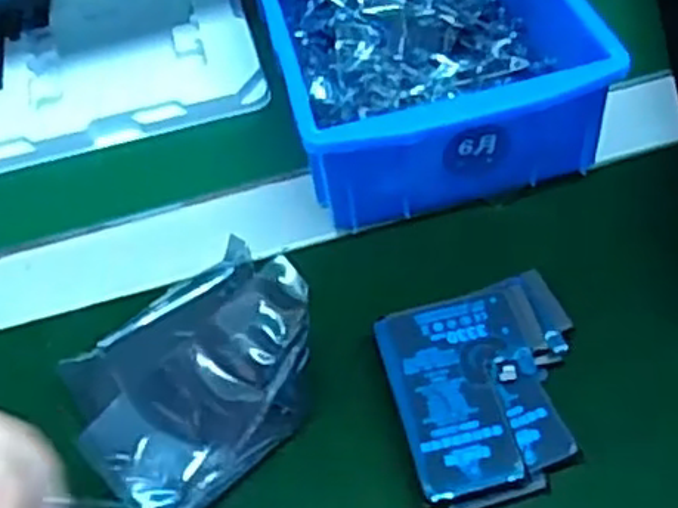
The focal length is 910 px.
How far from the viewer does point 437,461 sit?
311 mm

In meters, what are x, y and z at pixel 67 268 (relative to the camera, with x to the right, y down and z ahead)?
(-0.120, 0.006, 0.408)

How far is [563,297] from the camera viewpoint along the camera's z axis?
0.363m

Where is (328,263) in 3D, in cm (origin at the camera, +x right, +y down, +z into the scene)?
(-0.4, 0.4, 39.0)

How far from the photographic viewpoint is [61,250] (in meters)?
0.417

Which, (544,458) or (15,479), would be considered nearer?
(15,479)

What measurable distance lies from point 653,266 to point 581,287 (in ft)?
0.105

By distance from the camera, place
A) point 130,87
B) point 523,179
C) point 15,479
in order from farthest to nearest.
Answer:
point 130,87, point 523,179, point 15,479

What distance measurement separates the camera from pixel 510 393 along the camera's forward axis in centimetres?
32.9

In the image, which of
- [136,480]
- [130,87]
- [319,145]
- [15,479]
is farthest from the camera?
[130,87]

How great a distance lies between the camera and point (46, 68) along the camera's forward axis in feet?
1.601

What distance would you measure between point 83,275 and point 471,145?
177mm

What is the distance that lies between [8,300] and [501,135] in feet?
0.725

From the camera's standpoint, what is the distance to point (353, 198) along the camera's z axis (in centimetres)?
37.7

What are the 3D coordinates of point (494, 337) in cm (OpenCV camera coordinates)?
(5.8, 3.1, 34.0)

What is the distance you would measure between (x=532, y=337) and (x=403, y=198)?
0.275 ft

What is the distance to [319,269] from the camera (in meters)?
0.388

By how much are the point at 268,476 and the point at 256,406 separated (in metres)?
0.029

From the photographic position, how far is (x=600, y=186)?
0.402m

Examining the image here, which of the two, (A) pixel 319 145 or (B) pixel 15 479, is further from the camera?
(A) pixel 319 145

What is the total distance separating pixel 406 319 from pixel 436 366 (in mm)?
23

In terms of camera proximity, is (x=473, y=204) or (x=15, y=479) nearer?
(x=15, y=479)

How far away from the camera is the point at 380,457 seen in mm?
335
